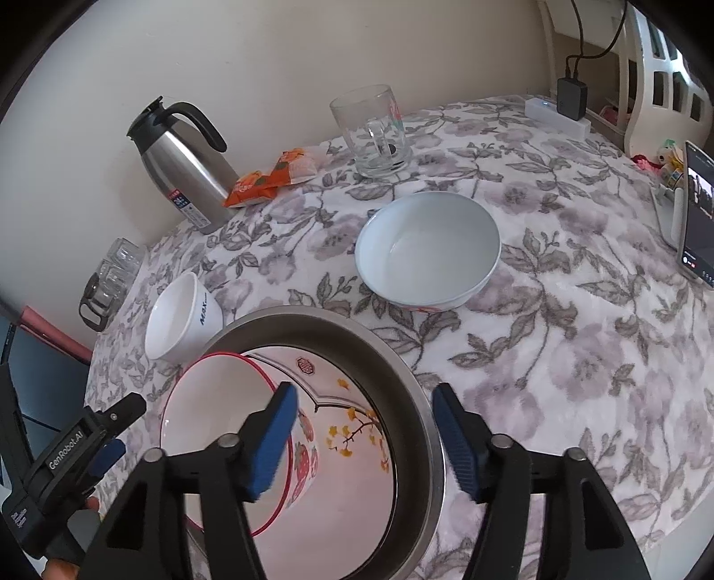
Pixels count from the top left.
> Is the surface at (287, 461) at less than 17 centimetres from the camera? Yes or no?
yes
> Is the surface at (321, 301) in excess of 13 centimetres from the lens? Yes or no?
yes
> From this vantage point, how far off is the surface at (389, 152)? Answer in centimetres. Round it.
In this image, the depth of the surface at (389, 152) is roughly 30 centimetres.
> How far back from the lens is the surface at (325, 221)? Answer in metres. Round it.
The estimated depth of the surface at (325, 221) from the camera is 0.33 metres.
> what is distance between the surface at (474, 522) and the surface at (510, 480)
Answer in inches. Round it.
The surface at (474, 522) and the surface at (510, 480) sit about 5 inches from each other.
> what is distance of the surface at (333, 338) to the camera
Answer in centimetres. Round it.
In this image, the depth of the surface at (333, 338) is roughly 18 centimetres.
